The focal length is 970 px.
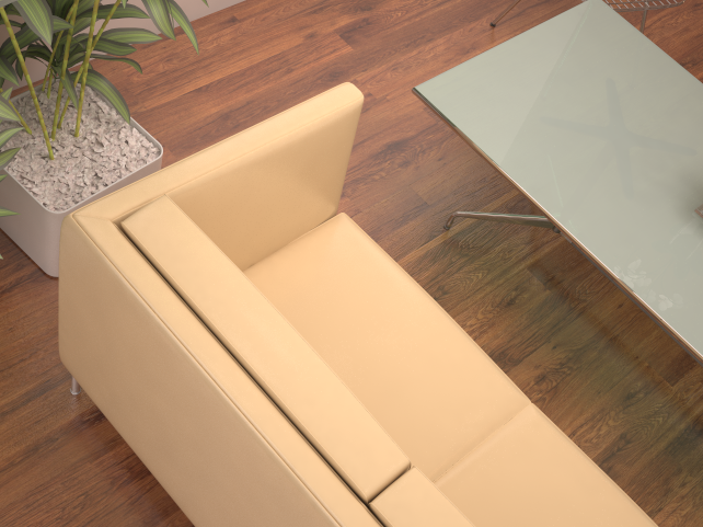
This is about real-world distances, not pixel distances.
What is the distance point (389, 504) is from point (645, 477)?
58.0 inches

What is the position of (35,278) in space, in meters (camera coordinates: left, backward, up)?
(0.95, -2.88, -0.05)

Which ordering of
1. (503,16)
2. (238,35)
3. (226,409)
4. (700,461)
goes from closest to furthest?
(226,409)
(700,461)
(238,35)
(503,16)

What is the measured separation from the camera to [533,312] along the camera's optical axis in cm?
330

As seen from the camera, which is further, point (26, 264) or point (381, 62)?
point (381, 62)

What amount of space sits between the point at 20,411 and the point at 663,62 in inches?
92.2

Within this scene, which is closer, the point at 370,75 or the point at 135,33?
the point at 135,33

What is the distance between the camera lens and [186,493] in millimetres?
2281

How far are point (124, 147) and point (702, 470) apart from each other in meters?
2.06

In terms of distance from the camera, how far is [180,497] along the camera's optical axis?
2330 millimetres

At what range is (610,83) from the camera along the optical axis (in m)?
3.21

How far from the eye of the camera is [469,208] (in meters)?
3.51

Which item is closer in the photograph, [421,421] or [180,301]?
[180,301]

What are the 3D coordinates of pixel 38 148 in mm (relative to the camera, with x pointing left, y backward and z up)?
(911, -2828, 333)

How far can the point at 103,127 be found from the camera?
2.92 m

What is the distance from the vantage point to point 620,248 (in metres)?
2.77

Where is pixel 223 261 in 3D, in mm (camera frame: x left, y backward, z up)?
(270, -2043, 4)

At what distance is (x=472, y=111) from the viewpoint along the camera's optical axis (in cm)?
296

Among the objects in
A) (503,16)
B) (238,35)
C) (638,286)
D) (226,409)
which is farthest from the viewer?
(503,16)

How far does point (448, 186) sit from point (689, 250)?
3.22ft

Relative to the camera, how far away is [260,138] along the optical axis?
92.1 inches

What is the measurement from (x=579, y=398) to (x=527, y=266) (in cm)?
53

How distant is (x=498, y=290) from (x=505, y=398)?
32.5 inches
